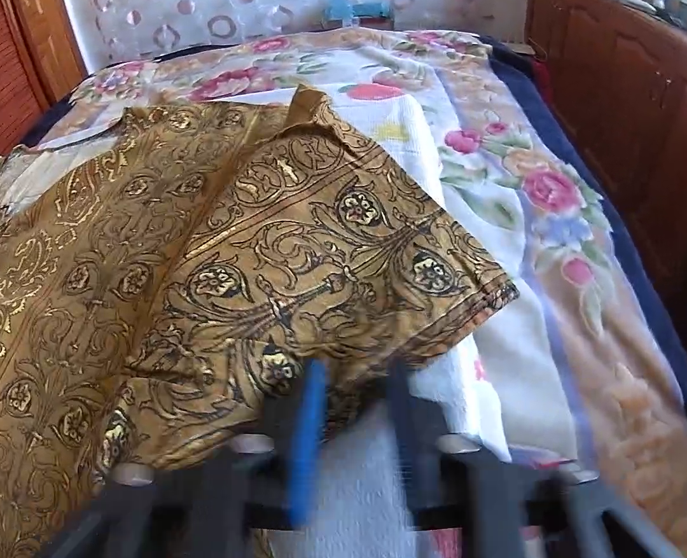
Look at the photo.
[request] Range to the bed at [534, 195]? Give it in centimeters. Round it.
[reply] approximately 56 cm
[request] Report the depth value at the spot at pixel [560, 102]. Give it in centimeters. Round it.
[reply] approximately 136 cm
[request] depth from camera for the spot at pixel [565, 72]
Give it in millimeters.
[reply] approximately 1260 mm
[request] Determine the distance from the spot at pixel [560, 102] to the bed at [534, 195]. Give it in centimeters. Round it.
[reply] approximately 118 cm
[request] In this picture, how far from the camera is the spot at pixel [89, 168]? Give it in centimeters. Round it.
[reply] approximately 23 cm
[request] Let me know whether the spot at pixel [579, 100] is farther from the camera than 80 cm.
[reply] yes
